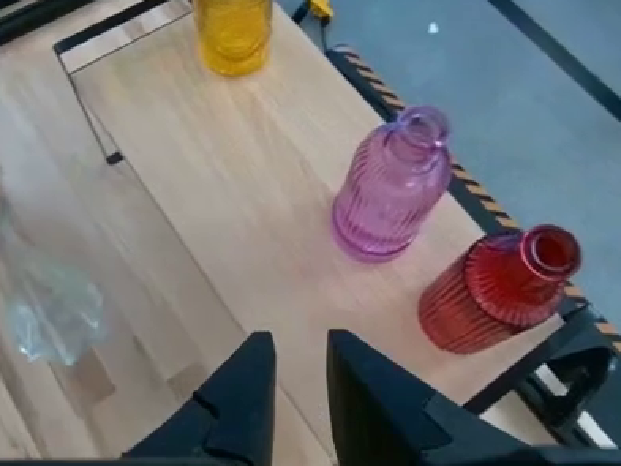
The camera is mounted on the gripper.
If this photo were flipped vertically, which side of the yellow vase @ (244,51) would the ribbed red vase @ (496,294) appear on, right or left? Right
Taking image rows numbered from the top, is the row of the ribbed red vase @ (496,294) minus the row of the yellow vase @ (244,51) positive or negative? Positive
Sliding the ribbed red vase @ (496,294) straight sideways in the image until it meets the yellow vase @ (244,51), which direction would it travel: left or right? Left
